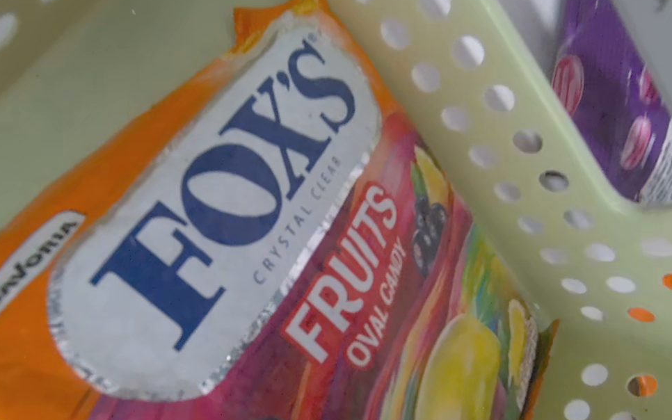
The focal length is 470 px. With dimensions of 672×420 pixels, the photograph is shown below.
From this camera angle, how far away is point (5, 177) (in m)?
0.102

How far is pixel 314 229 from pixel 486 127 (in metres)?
0.067

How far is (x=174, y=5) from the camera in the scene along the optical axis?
130 millimetres

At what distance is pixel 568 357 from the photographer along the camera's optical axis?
178 mm

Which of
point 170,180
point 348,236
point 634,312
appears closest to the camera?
point 170,180

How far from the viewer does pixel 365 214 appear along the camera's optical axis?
0.405 feet

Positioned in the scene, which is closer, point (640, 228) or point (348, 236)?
point (348, 236)

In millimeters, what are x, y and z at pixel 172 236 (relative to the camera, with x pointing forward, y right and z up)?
(91, -33, -5)

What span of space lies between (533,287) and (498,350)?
0.136 feet

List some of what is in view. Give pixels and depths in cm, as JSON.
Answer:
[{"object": "pale green basket", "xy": [611, 367], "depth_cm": 17.1}]

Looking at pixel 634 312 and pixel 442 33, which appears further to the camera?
pixel 634 312

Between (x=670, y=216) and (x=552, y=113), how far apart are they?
44mm

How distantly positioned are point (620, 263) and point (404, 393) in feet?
0.280

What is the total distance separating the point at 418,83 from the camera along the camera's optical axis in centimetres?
15.0

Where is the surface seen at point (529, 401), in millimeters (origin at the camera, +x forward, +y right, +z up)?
(170, 68, -64)

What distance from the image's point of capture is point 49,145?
108 millimetres

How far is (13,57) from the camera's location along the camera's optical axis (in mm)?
100

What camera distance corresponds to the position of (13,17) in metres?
0.093
